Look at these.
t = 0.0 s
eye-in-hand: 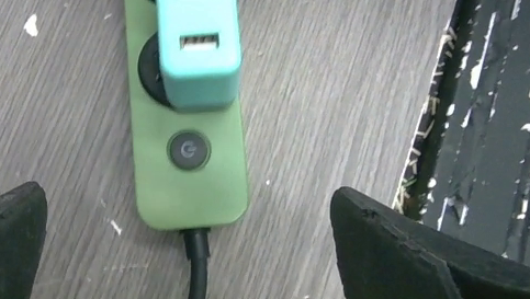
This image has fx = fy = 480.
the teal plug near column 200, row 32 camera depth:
14.6 cm
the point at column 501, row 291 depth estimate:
7.2 cm
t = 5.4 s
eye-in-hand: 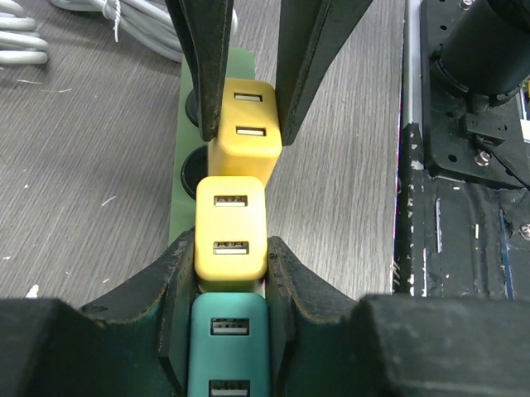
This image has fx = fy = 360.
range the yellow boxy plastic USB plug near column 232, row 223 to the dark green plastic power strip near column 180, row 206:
6.4 cm
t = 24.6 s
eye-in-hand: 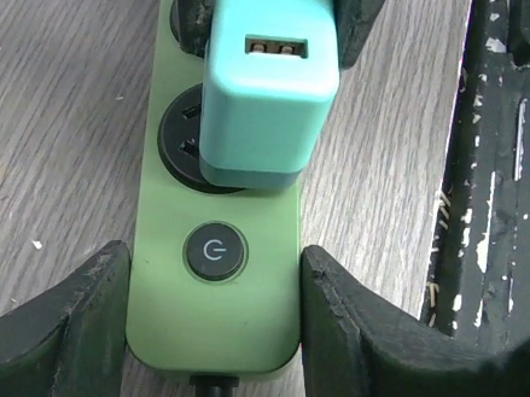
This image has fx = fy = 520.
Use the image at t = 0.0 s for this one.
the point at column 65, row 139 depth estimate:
20.8 cm
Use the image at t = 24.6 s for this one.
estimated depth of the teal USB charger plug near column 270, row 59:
10.0 cm
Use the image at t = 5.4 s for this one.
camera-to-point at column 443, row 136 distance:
26.3 cm
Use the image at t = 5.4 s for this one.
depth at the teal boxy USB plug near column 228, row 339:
10.9 cm
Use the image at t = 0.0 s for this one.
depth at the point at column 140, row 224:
20.8 cm
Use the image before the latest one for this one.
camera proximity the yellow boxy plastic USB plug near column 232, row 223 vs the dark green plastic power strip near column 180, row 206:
the yellow boxy plastic USB plug
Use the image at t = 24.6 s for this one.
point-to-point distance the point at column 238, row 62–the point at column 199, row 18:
1.4 cm
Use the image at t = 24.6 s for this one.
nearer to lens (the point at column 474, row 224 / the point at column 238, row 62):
the point at column 238, row 62
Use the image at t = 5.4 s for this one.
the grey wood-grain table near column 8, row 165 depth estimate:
20.6 cm
